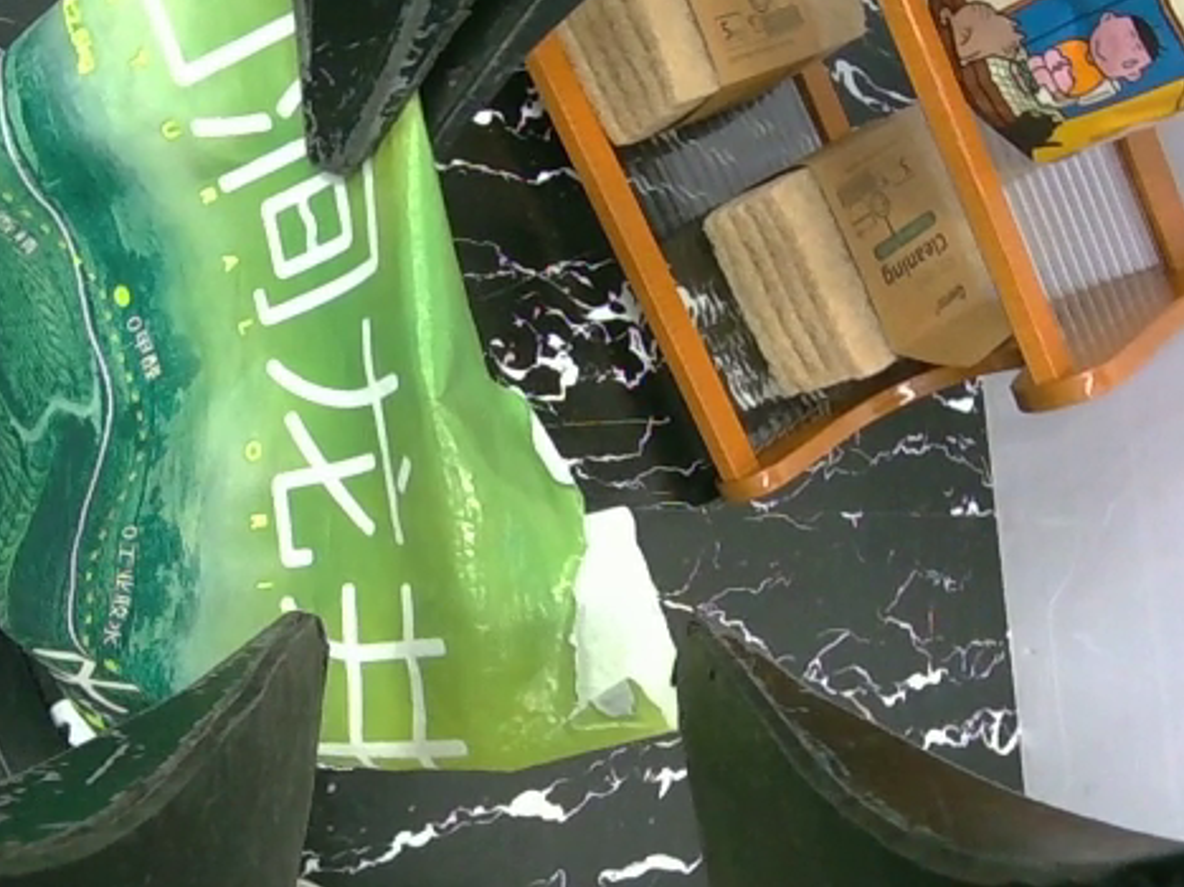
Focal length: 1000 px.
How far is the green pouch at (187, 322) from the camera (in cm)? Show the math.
Actual size ≈ 16.8 cm
Edge pixels: (34, 26), (418, 767)
Apparent size = √((418 - 34)² + (767 - 26)²) = 835 px
Distance = focal length · actual size / apparent size = 1000 · 16.8 / 835 = 20.1 cm
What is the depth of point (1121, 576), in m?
0.54
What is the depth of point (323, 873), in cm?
36.6
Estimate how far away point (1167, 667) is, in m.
0.52
